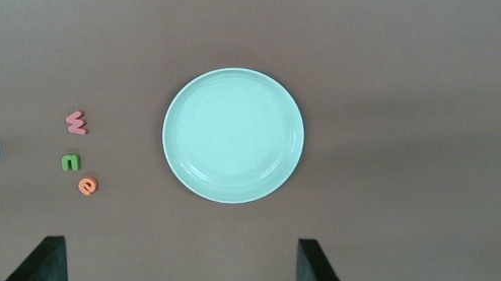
left/right shift for the blue plate at [232, 136]:
1.8 in right.
fingers to the blue plate at [232, 136] forward along the gripper's axis:
16.0 in.
